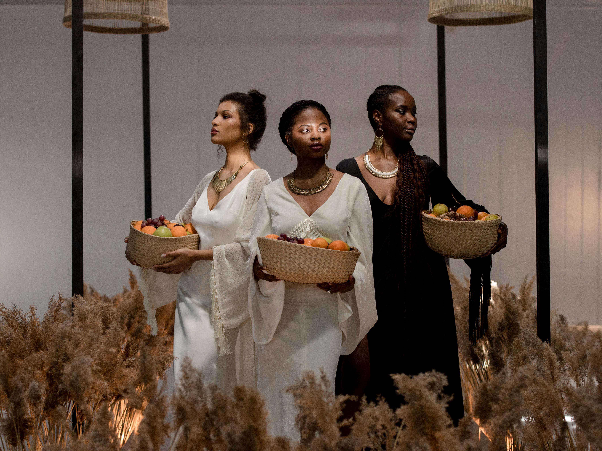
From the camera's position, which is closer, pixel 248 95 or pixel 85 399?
pixel 85 399

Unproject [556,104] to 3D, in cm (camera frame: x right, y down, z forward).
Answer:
(293, -139, 678)

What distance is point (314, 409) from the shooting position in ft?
5.46

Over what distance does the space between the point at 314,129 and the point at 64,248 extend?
206 inches

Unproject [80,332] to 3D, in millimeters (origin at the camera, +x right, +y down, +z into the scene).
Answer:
(-1002, 487, 2715)

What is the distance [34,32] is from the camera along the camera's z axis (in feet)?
22.6

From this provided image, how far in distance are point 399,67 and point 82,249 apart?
4572 mm

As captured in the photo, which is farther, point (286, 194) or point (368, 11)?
point (368, 11)

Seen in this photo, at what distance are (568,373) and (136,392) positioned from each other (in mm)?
1795

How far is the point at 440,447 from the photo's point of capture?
1641 mm

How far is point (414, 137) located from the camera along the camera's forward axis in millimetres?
6910

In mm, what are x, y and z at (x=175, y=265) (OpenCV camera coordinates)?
(-663, 212, 3151)

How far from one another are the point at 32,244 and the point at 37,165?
931 mm

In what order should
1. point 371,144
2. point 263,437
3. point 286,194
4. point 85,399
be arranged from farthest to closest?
1. point 371,144
2. point 286,194
3. point 85,399
4. point 263,437

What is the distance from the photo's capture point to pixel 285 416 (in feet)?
9.22

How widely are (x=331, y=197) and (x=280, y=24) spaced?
4.52 m

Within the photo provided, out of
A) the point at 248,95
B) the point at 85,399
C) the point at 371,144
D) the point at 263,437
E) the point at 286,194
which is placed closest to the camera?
the point at 263,437

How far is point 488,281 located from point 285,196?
1311 millimetres

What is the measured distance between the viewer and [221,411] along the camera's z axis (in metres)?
1.73

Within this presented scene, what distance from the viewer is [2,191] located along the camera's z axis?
6.97 meters

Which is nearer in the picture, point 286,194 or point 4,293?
point 286,194

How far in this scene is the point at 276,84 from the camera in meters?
6.76

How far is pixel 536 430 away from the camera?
7.16 feet
